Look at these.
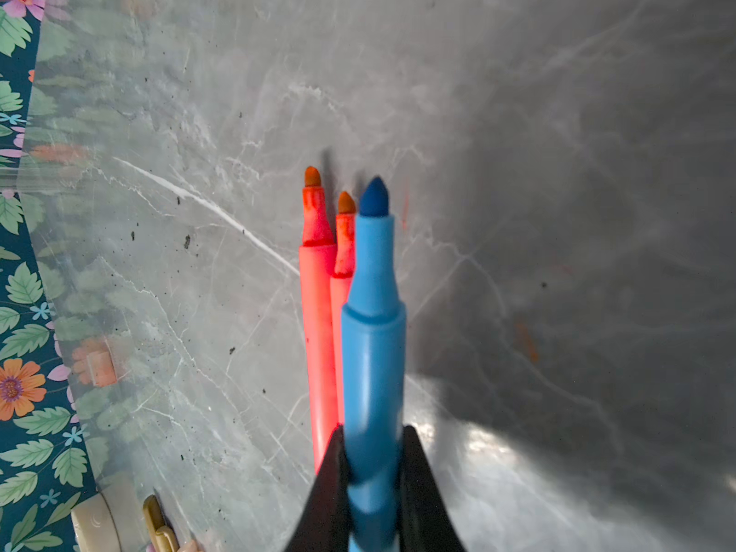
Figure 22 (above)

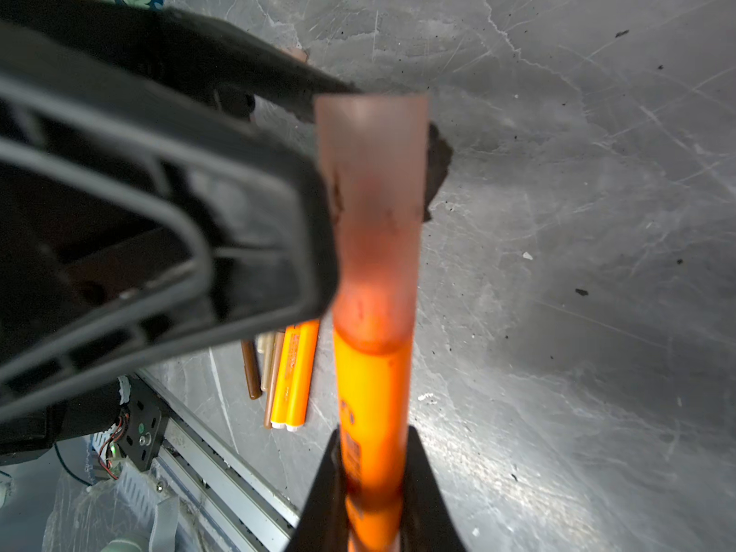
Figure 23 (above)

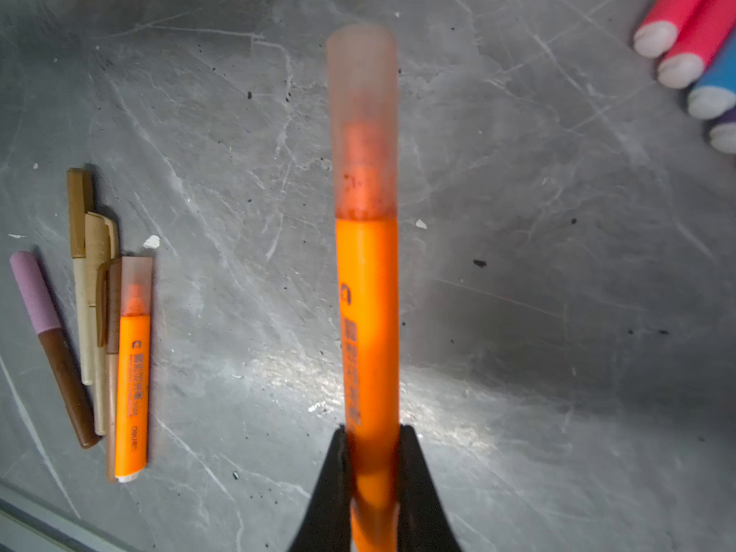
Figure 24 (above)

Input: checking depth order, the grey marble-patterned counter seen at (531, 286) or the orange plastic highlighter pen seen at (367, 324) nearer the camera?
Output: Of the two, the grey marble-patterned counter seen at (531, 286) and the orange plastic highlighter pen seen at (367, 324), the one nearest the camera is the orange plastic highlighter pen.
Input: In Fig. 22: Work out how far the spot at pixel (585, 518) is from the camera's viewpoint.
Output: From where the picture was taken, the spot at pixel (585, 518) is about 8.4 centimeters away.
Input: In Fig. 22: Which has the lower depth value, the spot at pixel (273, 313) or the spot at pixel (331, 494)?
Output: Comparing the spot at pixel (273, 313) and the spot at pixel (331, 494), the smaller distance from the camera belongs to the spot at pixel (331, 494).
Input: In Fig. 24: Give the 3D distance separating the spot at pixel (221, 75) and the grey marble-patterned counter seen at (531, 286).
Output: distance from the spot at pixel (221, 75) to the grey marble-patterned counter seen at (531, 286) is roughly 21.6 centimeters
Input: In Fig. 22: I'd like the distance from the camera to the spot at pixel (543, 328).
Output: Seen from the camera, the spot at pixel (543, 328) lies at a depth of 8.1 centimeters.
